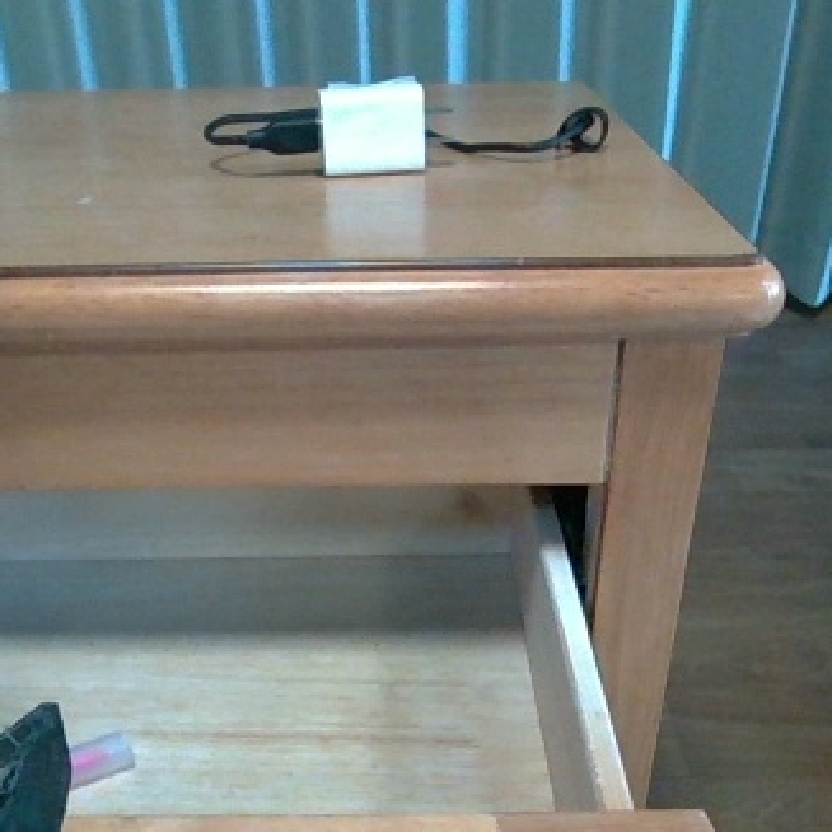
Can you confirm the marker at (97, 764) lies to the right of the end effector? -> no
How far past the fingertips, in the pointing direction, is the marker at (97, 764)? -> roughly 8.8 inches
